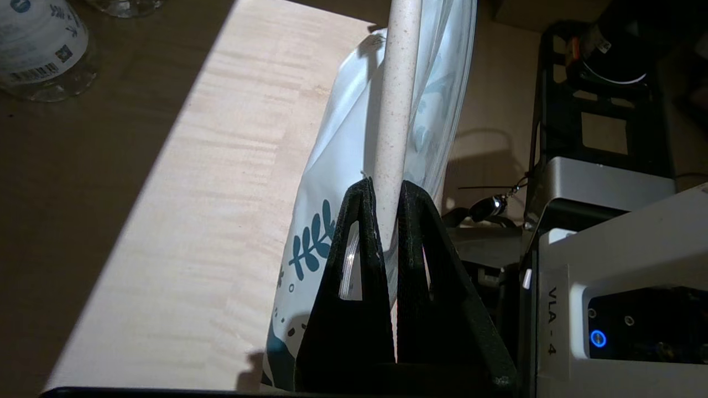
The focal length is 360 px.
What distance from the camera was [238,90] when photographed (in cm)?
27.9

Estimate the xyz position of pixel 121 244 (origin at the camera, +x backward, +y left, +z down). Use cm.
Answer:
(-22.8, 14.9, 2.7)

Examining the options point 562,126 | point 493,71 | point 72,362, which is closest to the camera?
point 72,362

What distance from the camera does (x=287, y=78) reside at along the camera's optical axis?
0.947ft

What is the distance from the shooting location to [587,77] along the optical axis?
1.447 ft

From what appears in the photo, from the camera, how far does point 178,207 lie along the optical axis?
0.241 meters

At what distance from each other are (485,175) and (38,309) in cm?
116.3

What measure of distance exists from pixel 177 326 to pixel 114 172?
0.115 meters

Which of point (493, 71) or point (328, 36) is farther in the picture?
point (493, 71)

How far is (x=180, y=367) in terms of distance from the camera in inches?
8.16

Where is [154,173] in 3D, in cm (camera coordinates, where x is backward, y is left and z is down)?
(-24.7, 13.9, -2.0)

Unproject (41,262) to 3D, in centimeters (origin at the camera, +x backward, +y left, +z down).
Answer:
(-21.9, 19.2, 3.7)

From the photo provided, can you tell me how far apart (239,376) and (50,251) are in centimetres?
14.2

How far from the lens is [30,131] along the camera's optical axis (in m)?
0.248

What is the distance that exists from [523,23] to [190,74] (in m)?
1.461

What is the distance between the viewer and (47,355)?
0.202 metres

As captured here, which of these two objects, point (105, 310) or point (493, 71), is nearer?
point (105, 310)

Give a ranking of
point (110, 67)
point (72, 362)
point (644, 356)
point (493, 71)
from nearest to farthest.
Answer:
point (72, 362) → point (110, 67) → point (644, 356) → point (493, 71)

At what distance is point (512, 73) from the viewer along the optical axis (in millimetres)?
1339

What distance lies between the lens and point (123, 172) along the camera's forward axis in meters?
0.245

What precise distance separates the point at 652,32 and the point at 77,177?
1.809ft

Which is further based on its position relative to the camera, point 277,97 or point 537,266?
point 537,266

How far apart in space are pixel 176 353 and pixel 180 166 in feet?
0.402
